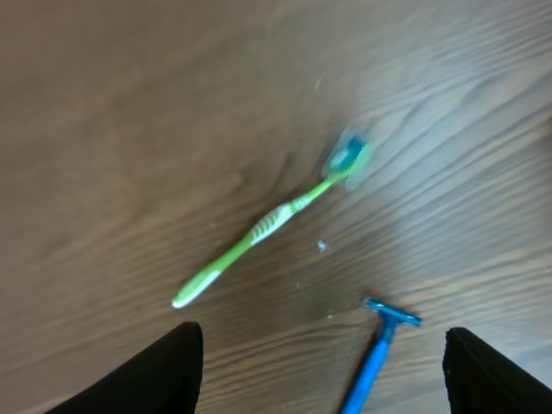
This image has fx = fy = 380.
Can you confirm the jaws are lined up with the green toothbrush to within 5 centimetres? -> Yes.
What's the along-axis gap between the gripper tips and the green toothbrush in cm? -> ~18.6 centimetres.
